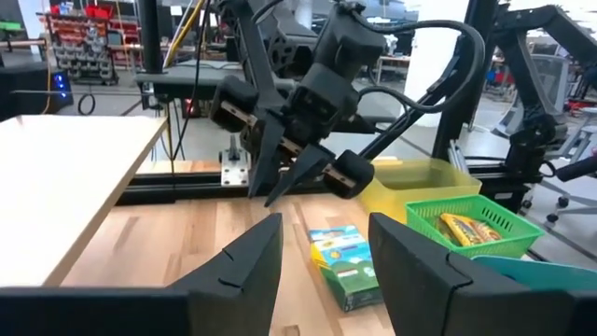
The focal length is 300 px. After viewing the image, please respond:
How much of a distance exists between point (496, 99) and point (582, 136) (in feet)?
7.593

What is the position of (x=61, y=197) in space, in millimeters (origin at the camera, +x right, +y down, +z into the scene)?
(-187, 21, 233)

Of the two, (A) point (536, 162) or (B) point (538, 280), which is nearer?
(B) point (538, 280)

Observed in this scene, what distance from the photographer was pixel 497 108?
12.924ft

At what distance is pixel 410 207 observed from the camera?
17.67 inches

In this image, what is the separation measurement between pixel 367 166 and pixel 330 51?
0.426 feet

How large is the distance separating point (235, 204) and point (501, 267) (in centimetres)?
38.7

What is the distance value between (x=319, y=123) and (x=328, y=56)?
76 millimetres

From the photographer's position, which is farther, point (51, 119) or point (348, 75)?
point (51, 119)

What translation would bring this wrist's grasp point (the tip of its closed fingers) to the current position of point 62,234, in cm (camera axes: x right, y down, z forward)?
(-16.3, 2.2, 8.1)

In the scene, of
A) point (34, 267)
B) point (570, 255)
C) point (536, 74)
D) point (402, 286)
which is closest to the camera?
point (402, 286)

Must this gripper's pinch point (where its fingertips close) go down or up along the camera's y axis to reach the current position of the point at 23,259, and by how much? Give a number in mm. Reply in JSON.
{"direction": "down", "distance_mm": 30}

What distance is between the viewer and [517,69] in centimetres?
66.1

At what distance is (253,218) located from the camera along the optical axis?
0.484 meters

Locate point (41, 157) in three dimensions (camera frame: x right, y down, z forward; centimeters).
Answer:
(-26.1, -1.4, 30.1)

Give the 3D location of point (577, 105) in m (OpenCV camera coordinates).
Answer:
(2.902, -0.689, 3.137)

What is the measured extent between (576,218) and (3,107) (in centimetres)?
480.2

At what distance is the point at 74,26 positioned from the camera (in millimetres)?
3746

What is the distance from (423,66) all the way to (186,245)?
3886 mm

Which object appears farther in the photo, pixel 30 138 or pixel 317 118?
pixel 30 138

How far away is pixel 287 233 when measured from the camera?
456 mm

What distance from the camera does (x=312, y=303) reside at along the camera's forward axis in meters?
0.337

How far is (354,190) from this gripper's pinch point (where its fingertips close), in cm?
23.5

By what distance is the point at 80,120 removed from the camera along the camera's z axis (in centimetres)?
42.5

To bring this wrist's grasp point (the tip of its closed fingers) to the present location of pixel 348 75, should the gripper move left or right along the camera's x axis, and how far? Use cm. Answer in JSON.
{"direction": "right", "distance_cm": 4.2}

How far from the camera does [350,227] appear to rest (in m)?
0.429

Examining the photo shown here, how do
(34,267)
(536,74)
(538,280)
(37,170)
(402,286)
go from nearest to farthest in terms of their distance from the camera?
(402,286)
(34,267)
(37,170)
(538,280)
(536,74)
